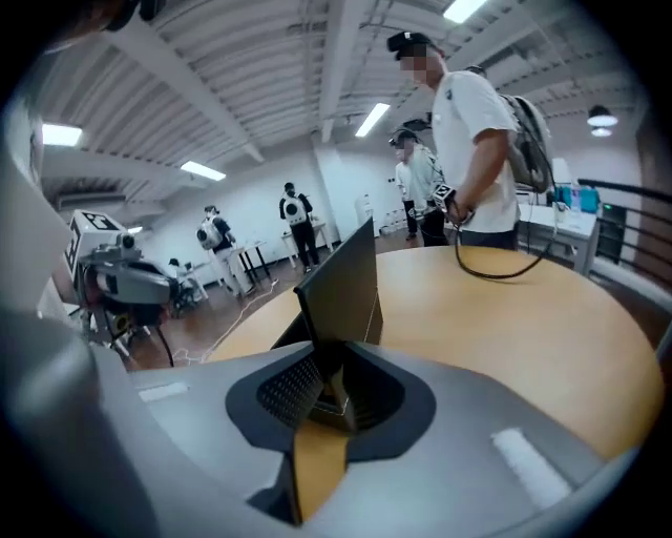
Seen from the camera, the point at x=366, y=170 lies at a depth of 351 cm.
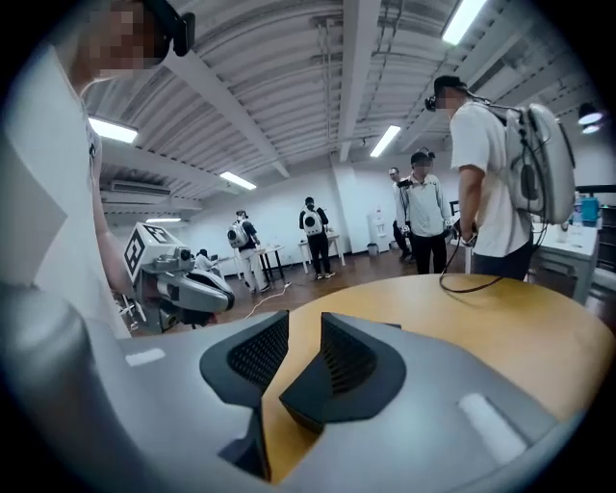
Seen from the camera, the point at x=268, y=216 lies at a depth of 400 cm.
